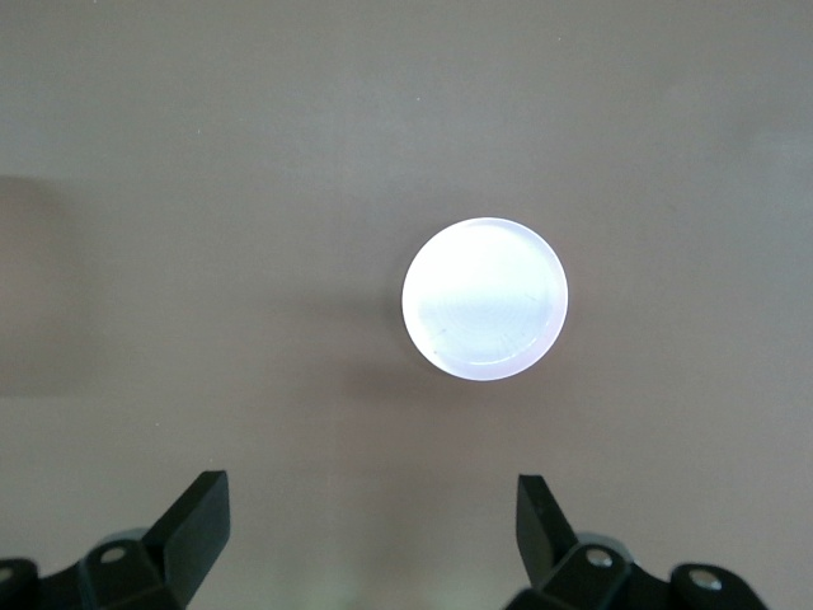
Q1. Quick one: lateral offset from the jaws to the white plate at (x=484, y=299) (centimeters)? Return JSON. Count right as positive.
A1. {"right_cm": 10.0}

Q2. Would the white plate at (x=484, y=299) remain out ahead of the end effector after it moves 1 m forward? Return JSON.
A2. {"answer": false}

